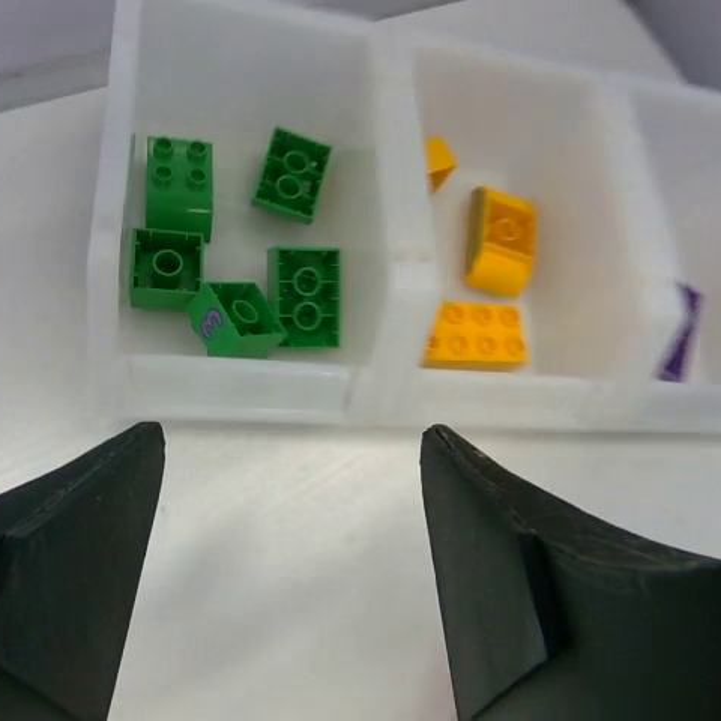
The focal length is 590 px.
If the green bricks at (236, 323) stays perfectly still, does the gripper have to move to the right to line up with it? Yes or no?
no
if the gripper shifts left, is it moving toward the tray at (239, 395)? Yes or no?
yes
